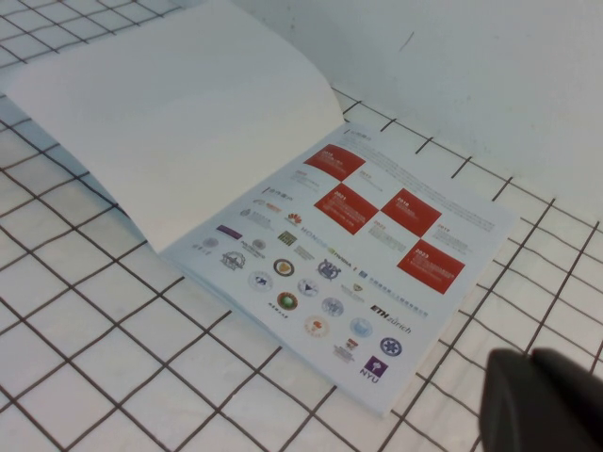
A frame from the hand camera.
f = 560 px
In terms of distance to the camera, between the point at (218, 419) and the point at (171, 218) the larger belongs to the point at (171, 218).
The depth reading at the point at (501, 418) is 0.10 m.
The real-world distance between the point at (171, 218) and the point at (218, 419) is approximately 0.17 m.
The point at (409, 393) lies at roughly 0.41 m from the camera.
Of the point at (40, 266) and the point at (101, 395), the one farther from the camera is the point at (40, 266).
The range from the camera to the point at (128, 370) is 0.38 m.
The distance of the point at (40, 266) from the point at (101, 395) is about 0.12 m.
